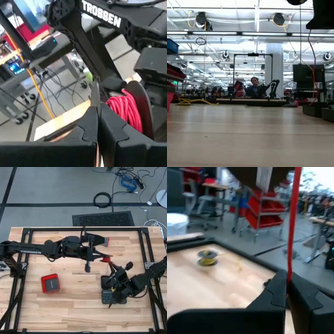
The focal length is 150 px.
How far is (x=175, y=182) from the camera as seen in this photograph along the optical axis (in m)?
2.752

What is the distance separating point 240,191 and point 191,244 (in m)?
3.026

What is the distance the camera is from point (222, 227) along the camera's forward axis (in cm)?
396.4

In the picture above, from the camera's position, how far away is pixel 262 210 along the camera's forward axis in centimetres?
316.6

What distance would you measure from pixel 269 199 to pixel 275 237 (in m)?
0.926

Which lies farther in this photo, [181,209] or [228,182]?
[228,182]

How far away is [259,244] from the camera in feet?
10.286

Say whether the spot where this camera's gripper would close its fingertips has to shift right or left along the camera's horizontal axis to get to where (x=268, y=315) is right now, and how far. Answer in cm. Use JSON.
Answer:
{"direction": "left", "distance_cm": 2.3}

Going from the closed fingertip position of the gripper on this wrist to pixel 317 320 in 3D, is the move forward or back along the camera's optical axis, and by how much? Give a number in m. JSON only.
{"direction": "back", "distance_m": 0.055}

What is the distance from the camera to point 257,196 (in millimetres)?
3075

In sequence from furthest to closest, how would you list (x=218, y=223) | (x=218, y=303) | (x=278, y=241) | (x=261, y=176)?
(x=218, y=223)
(x=278, y=241)
(x=218, y=303)
(x=261, y=176)

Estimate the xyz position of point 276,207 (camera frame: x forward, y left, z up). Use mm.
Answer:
(3590, -641, 1049)

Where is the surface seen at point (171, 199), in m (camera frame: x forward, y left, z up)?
(2.756, 1.316, 0.859)

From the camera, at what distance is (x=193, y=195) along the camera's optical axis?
2.659 meters

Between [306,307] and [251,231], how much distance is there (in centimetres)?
358.2

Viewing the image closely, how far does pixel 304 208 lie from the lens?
533.8 cm

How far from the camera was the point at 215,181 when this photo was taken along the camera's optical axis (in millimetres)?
4015

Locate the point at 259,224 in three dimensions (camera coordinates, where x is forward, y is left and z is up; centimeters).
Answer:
(328.6, -21.8, 57.0)

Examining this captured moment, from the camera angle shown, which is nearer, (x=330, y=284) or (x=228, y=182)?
(x=330, y=284)

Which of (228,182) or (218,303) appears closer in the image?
(218,303)

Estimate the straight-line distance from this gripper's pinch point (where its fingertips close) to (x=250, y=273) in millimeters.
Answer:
434

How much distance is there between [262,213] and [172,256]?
2770 mm

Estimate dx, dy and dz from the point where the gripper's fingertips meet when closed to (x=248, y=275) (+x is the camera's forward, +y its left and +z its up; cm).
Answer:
(41.5, 3.2, -6.7)

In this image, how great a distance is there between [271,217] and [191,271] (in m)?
3.289

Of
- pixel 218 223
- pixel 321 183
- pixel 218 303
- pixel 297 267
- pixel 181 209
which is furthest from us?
pixel 321 183

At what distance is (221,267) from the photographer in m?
0.555

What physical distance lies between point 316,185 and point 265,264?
5.321 meters
